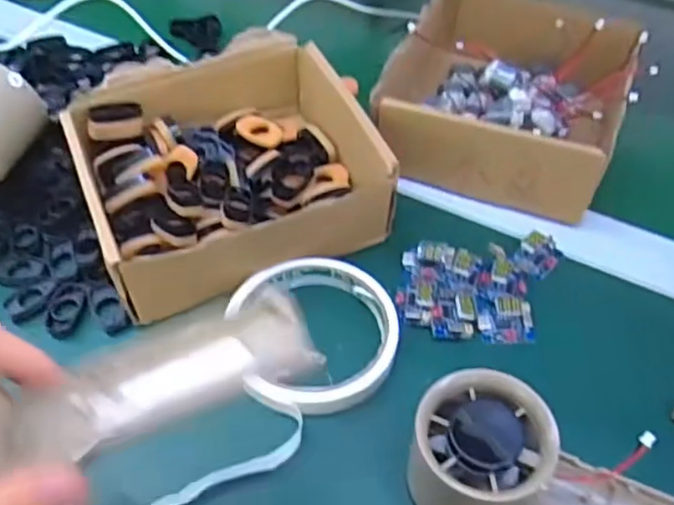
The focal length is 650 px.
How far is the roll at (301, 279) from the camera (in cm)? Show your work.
Edge pixels: (225, 312), (397, 313)
Physical span ≈ 9.3 cm
Span in the image = √((397 − 225)² + (313 − 312)²) = 172 px
Distance = focal length × physical span / span in the image = 650 × 9.3 / 172 = 35.1 cm
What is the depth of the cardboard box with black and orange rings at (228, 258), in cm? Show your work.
Edge pixels: (100, 248), (389, 146)
Physical span ≈ 18.7 cm
Span in the image = √((389 − 100)² + (248 − 146)²) = 306 px
Distance = focal length × physical span / span in the image = 650 × 18.7 / 306 = 39.7 cm
